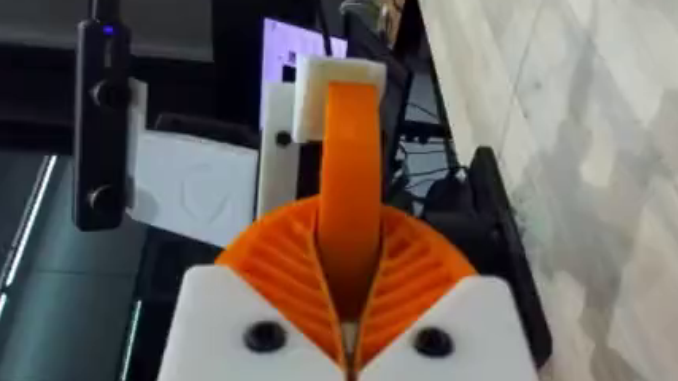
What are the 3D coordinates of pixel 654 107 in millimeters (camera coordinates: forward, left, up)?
(293, -159, 42)

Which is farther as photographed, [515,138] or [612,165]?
[515,138]

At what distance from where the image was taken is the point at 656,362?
0.28 meters

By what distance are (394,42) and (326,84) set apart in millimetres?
1282

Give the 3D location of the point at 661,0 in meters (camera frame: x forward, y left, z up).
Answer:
(0.294, -0.164, 0.097)

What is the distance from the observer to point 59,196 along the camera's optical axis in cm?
330.9

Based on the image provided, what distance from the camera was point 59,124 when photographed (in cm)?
296.0

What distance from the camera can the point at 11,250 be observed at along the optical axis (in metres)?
2.92

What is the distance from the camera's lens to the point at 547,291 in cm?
39.4

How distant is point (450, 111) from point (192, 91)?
2728mm

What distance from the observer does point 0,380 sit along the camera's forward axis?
8.945ft

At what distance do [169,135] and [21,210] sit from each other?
314.0 cm

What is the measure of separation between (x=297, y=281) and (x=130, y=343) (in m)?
3.25

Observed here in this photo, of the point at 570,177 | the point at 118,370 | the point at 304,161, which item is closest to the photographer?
the point at 304,161

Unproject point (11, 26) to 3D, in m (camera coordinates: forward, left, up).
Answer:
(3.057, 1.738, 0.875)

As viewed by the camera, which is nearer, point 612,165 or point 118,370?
point 612,165

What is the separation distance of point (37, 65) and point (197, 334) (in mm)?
3535

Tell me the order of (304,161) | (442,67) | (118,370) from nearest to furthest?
(304,161), (442,67), (118,370)

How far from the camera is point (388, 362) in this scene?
105mm

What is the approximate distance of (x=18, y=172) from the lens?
10.335 feet

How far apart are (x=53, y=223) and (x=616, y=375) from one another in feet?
11.13

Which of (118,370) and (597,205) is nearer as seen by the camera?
(597,205)

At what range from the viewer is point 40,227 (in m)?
3.19
